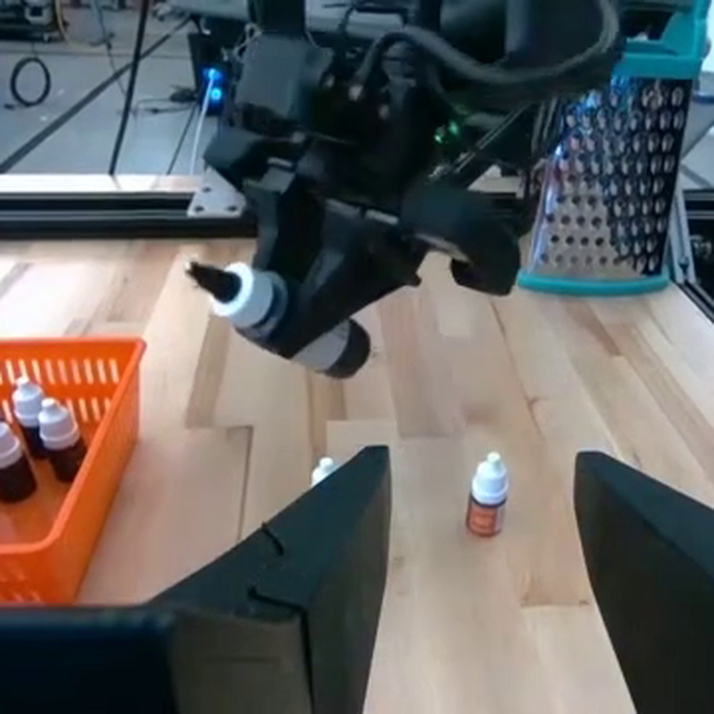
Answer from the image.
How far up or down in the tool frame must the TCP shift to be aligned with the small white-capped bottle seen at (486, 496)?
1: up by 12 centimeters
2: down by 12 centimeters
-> 2
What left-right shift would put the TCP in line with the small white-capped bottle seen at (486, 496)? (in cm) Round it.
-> Right by 2 centimeters.
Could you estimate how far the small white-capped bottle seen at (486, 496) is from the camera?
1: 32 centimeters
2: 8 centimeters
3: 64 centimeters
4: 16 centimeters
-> 1
